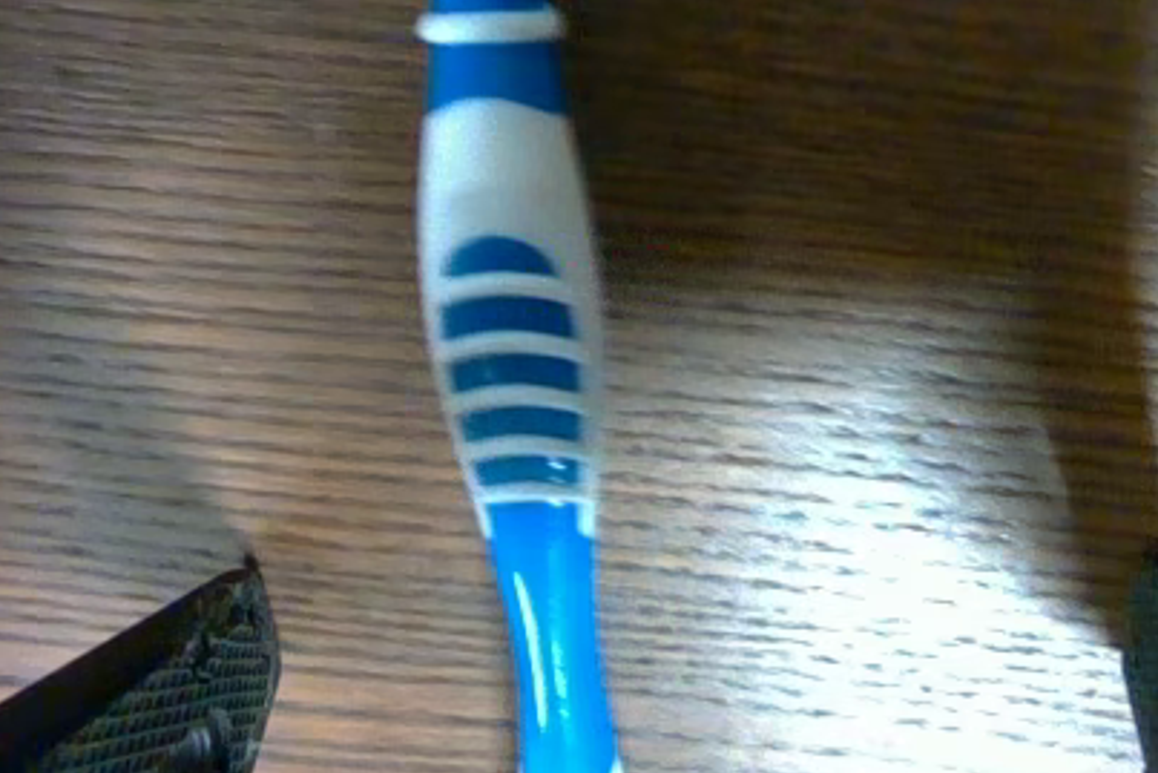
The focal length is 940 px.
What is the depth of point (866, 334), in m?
0.082
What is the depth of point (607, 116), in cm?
7.4
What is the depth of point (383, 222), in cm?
7.8
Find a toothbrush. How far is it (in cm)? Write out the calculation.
Location: (504, 222)
Opposite edges: (424, 291), (599, 279)
Span in pixels = sqrt((599 - 424)^2 + (291 - 279)^2) = 175 px
Real span ≈ 1.3 cm
Depth = focal length * real span / span in pixels = 940 * 1.3 / 175 = 7.0 cm
